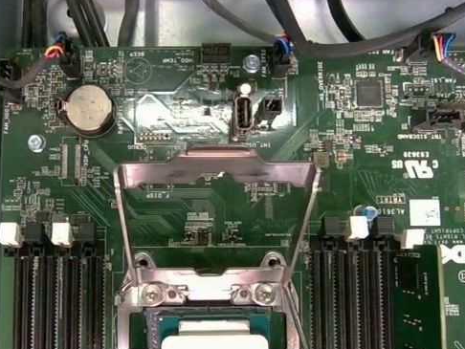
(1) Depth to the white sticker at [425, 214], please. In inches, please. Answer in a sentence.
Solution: Seen from the camera, the white sticker at [425, 214] lies at a depth of 6.4 inches.
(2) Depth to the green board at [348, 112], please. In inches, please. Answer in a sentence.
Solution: Seen from the camera, the green board at [348, 112] lies at a depth of 6.6 inches.
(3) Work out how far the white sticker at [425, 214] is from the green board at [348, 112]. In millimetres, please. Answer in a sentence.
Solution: The distance from the white sticker at [425, 214] to the green board at [348, 112] is 56 millimetres.
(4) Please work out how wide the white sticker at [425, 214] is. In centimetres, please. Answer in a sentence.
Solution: The white sticker at [425, 214] is approximately 1.3 centimetres in width.
